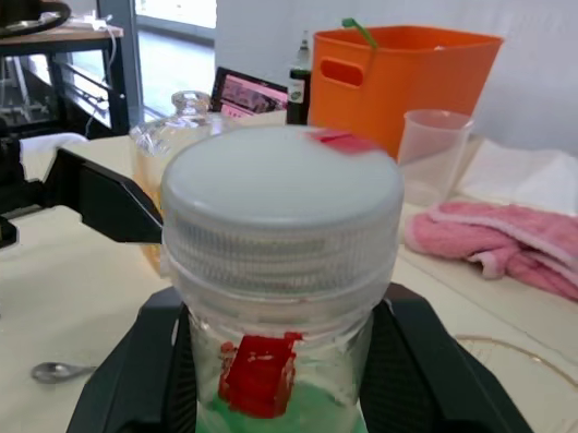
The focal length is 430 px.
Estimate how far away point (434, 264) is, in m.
0.40
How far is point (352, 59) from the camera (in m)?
0.52
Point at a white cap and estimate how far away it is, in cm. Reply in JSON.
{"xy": [281, 220], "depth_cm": 5.6}
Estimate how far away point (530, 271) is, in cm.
37.1
